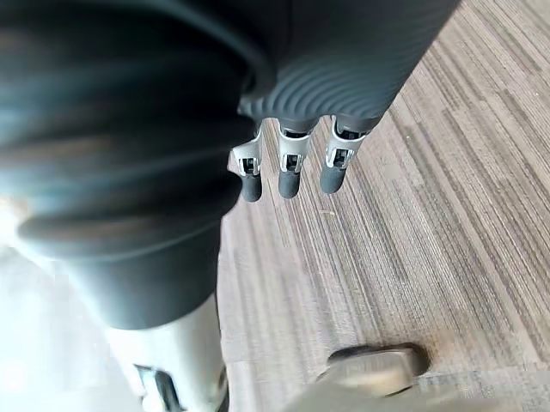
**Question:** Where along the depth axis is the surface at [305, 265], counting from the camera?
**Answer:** roughly 0.658 meters

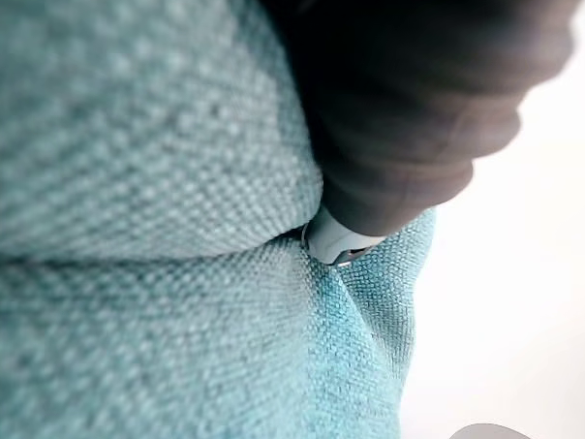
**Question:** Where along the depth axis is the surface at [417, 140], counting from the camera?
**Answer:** roughly 0.061 meters

